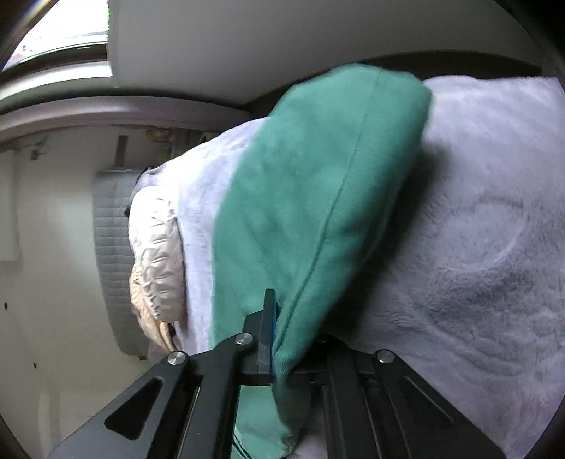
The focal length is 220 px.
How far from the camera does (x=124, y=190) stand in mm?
1216

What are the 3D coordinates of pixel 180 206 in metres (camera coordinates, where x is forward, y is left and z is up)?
(0.361, 0.180, 0.064)

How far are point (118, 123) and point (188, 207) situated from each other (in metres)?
1.234

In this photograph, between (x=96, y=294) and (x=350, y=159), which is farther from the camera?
(x=96, y=294)

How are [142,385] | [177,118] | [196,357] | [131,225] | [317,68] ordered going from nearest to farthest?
1. [142,385]
2. [196,357]
3. [131,225]
4. [317,68]
5. [177,118]

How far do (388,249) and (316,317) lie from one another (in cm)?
4.3

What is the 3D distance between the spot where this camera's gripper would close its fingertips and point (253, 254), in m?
0.034

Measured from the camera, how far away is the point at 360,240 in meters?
0.066

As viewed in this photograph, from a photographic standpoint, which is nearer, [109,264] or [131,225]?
[131,225]

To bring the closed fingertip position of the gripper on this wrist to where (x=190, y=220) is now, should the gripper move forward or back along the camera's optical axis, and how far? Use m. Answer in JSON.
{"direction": "forward", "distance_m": 0.173}

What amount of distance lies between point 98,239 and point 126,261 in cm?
28.1

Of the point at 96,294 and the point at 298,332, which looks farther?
the point at 96,294

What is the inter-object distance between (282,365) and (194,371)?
1.30 inches

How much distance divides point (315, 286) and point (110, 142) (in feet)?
5.804

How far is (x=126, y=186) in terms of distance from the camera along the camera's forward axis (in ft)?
4.004

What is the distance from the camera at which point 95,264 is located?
3.914 feet

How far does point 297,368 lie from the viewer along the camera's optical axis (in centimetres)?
7.3

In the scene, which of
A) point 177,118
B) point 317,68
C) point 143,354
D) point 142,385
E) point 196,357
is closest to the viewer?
point 142,385

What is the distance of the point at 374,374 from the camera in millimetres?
61

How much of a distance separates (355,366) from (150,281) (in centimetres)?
43.6

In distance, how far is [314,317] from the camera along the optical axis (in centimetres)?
7.2

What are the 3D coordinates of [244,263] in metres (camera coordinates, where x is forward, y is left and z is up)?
(0.141, 0.023, -0.014)

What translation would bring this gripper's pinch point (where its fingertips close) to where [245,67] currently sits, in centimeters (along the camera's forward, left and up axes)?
(67.9, 17.0, 89.5)

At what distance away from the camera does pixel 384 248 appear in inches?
3.45

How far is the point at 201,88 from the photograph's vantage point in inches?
37.74

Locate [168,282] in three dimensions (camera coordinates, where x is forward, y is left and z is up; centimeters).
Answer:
(40.1, 22.8, -8.4)

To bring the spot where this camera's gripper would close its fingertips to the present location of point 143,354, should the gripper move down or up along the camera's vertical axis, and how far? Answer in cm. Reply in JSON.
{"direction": "down", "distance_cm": 91.2}
